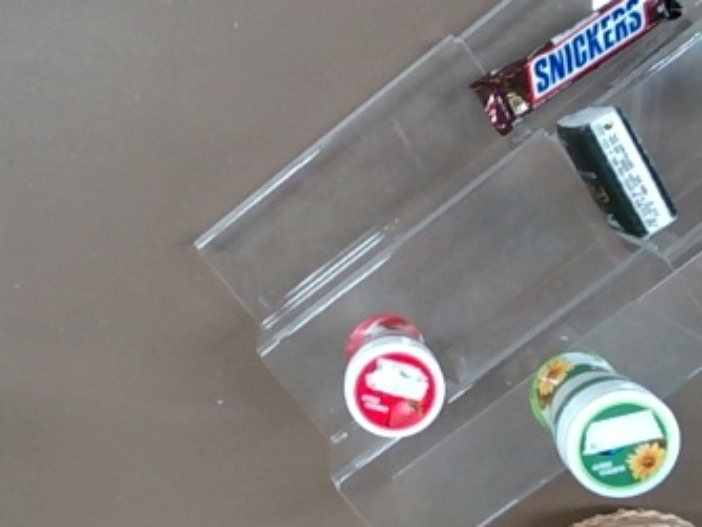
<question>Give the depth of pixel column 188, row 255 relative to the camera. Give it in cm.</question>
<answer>60 cm.</answer>
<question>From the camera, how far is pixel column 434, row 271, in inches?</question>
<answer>24 in.</answer>
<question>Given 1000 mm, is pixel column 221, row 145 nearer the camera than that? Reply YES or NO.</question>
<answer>YES.</answer>
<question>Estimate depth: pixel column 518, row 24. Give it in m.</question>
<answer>0.57 m.</answer>
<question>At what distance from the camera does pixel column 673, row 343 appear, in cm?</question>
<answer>51 cm.</answer>
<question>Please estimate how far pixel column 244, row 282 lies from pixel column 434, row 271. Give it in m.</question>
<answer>0.14 m.</answer>
